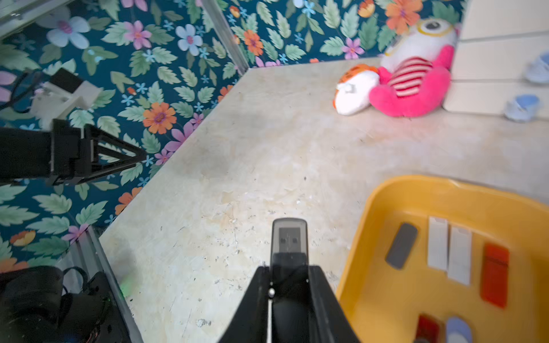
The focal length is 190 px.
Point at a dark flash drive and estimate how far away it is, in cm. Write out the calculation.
Location: (405, 238)
Edge pixels: (392, 266), (412, 225)
Size in the image = √((412 − 392)² + (266 − 225)²) = 46 px
True size ≈ 5.7 cm
Distance from the camera = focal length × true size ÷ size in the image = 190 × 5.7 ÷ 46 = 23.5 cm
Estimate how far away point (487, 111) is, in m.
0.28
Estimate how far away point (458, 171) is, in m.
0.27
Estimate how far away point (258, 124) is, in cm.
52.8
